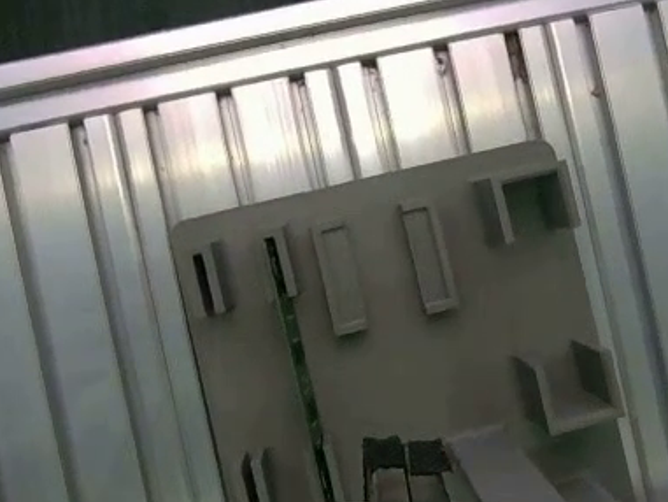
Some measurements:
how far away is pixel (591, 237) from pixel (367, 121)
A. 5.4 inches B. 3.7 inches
A
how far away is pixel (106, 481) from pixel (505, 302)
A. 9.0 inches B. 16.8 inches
A
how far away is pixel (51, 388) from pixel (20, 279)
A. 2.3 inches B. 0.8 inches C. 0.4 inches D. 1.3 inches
A
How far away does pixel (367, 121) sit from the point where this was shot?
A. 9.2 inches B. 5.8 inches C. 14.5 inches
C
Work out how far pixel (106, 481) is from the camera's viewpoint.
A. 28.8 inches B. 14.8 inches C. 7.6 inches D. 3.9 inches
B
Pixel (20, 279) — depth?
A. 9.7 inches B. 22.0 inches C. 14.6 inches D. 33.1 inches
C
